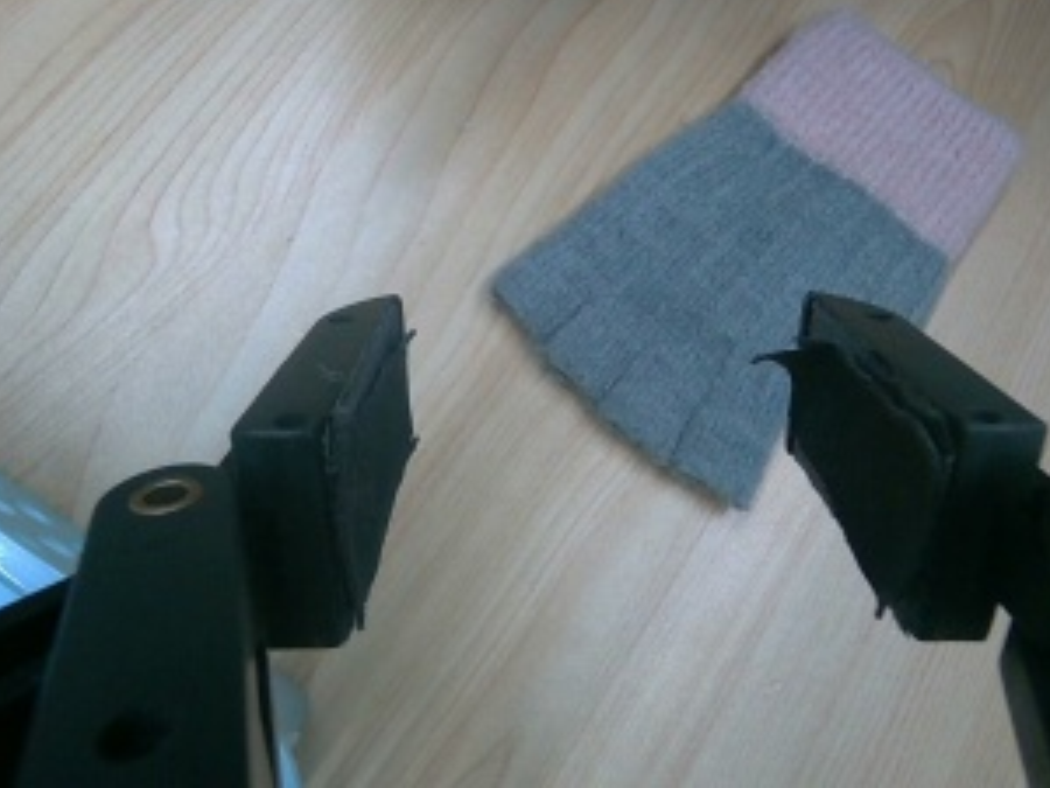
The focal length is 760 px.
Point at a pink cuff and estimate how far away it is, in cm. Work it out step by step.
Location: (848, 96)
Edges: (784, 50), (994, 202)
Size in the image = √((994 − 784)² + (202 − 50)²) = 259 px
Real size ≈ 8.7 cm
Depth = focal length × real size ÷ size in the image = 760 × 8.7 ÷ 259 = 25.5 cm
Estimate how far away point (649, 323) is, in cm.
21.7
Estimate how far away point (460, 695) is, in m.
0.19
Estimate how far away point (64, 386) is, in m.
0.19
